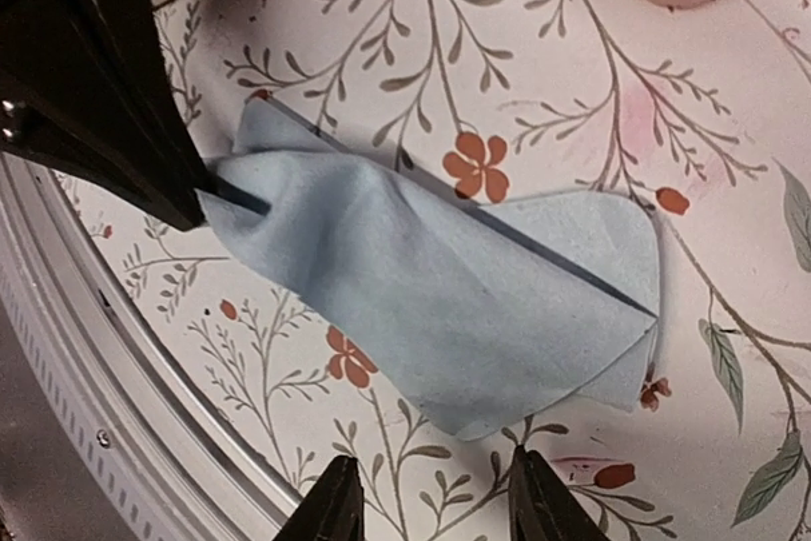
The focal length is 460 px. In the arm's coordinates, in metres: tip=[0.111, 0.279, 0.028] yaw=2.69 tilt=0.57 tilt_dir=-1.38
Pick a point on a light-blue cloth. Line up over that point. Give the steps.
Light-blue cloth: at (454, 270)
Spot straight below the gripper: (464, 436)
Offset right in the picture ≈ 0.001 m
Offset up in the picture ≈ 0.045 m
Picture right, in the arm's axes = (cos(yaw), sin(yaw)) = (cos(2.69), sin(2.69)) = (-0.900, 0.436)
Picture up, in the arm's axes = (-sin(yaw), cos(yaw)) = (-0.436, -0.900)
Move = offset right × picture right + offset up × picture up = 0.001 × (-0.900, 0.436) + 0.045 × (-0.436, -0.900) = (-0.021, -0.040) m
Target = tip + move = (0.111, 0.279) + (-0.021, -0.040) = (0.090, 0.239) m
Length of the move = √((-0.021)² + (-0.040)²) = 0.045 m
Already lined up (within 0.02 m)? 0.045 ≥ 0.02, so no
